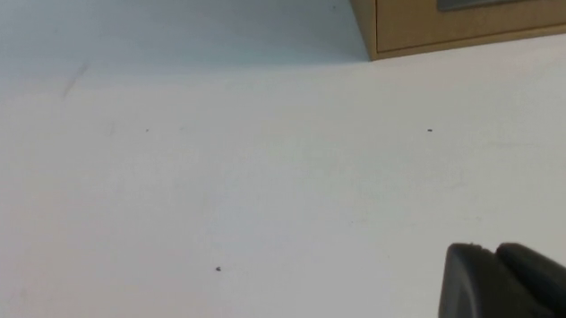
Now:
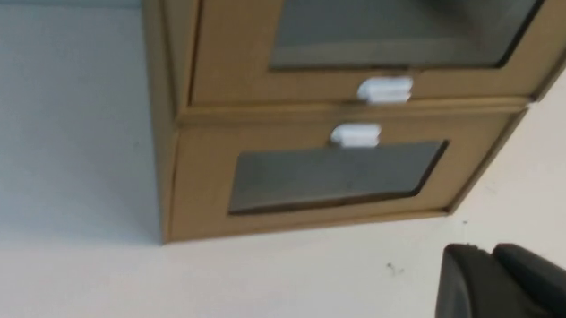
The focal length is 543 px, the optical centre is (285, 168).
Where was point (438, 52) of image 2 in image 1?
out of view
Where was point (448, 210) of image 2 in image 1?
out of view
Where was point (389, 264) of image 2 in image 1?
out of view
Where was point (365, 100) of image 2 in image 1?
out of view
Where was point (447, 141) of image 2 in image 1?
out of view
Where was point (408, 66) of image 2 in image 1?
out of view
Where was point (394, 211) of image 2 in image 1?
out of view
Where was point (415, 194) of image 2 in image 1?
out of view
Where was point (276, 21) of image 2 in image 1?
out of view
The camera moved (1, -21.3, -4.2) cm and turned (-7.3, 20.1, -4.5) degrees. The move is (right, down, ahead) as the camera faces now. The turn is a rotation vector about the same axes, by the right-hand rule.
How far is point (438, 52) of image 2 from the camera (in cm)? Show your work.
Same point in image 1: out of view, so can't triangulate
Depth by eye ≈ 38.3 cm
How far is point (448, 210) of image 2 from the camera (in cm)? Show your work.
Same point in image 1: out of view, so can't triangulate
Depth by eye ≈ 52.5 cm
